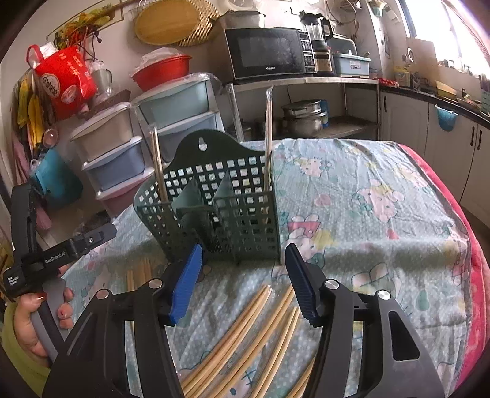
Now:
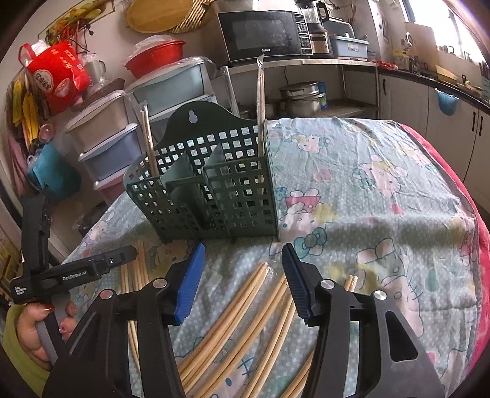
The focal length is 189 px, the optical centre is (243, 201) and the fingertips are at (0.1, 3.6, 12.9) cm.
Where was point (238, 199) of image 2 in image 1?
[244, 226]
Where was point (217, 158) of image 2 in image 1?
[225, 186]
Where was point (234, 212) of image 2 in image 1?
[240, 237]
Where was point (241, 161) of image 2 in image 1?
[250, 193]
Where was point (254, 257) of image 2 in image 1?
[258, 279]
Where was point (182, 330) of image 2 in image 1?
[189, 345]
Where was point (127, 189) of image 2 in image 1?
[136, 210]
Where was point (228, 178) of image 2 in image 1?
[237, 208]
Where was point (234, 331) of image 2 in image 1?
[238, 346]
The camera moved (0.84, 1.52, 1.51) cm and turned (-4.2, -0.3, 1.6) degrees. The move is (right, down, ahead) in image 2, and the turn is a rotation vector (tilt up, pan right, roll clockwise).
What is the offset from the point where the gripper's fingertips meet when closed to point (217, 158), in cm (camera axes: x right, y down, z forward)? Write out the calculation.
Same point in image 1: (225, 186)
Lens distortion: too large to triangulate
Depth by eye ~ 20.9 cm
Right of the camera = (x - centre x) * depth / focal length = (217 - 243) * 20.9 / 189 = -2.9 cm
Down from the camera = (y - centre y) * depth / focal length = (158 - 201) * 20.9 / 189 = -4.8 cm
From the fingertips = (right, down, depth) - fingertips = (-2.9, -4.8, 20.9) - (0.1, 3.6, 12.9) = (-3.0, -8.4, 8.0) cm
Would closing now pinch that exact spot? no
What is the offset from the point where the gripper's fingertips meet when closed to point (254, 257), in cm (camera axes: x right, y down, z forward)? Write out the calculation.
Same point in image 1: (258, 279)
Lens distortion: small
Without the rotation = (258, 279) rotated by (4.2, 0.3, -1.6) degrees = (261, 263)
Shift in x = 261 - 254 = 7 px, too small to triangulate
Depth by eye ~ 20.6 cm
Right of the camera ~ 1.3 cm
Down from the camera ~ 6.4 cm
From the fingertips = (right, down, depth) - fingertips = (1.3, 6.4, 20.6) - (0.1, 3.6, 12.9) = (1.2, 2.8, 7.7) cm
Would closing now pinch that exact spot? no
